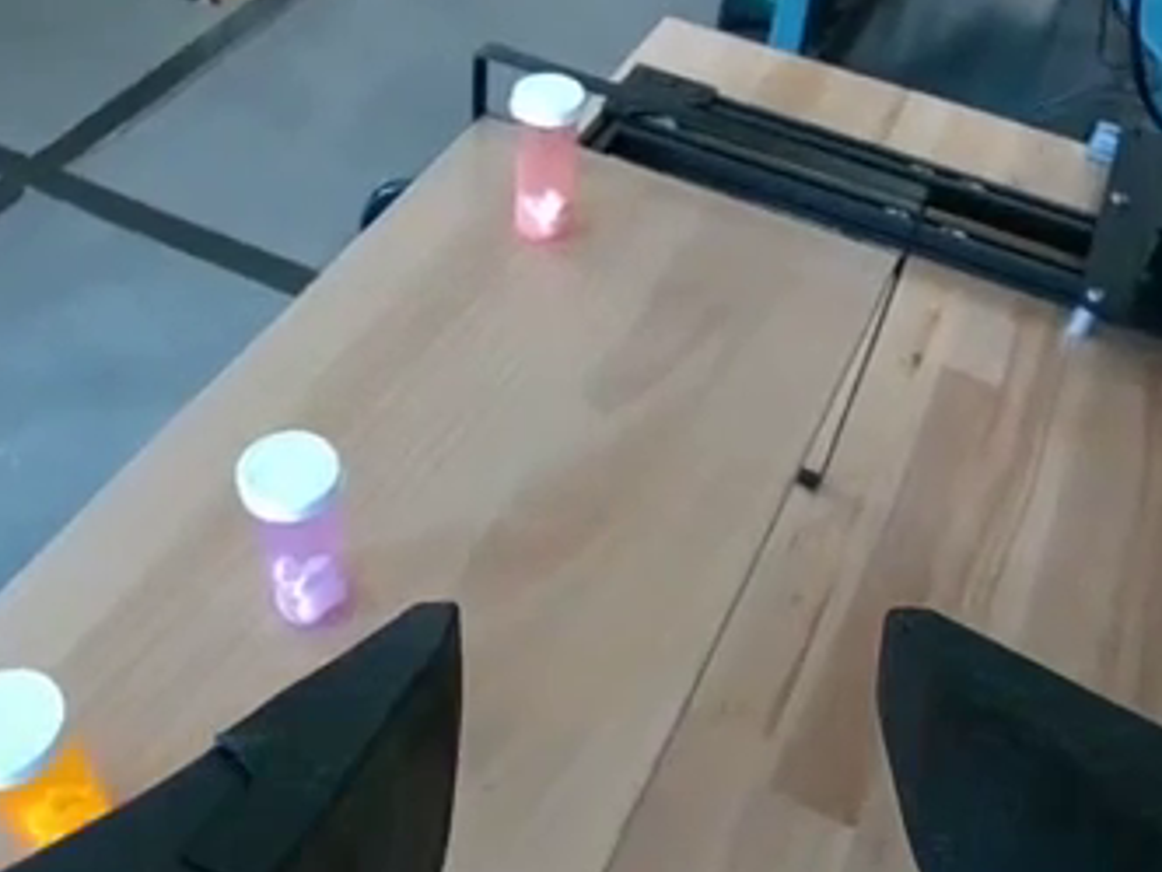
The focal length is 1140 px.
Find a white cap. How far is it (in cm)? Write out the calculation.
Position in the image: (1, 719)
Edges: (1, 670), (1, 789)
Apparent span = 789 − 670 = 119 px
Real span ≈ 2.6 cm
Depth = focal length × real span ÷ apparent span = 1140 × 2.6 ÷ 119 = 24.9 cm
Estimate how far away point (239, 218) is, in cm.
198.8
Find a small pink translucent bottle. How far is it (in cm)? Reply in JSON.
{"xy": [288, 467], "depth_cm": 29.9}
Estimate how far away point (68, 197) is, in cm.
199.9
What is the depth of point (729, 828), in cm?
46.0
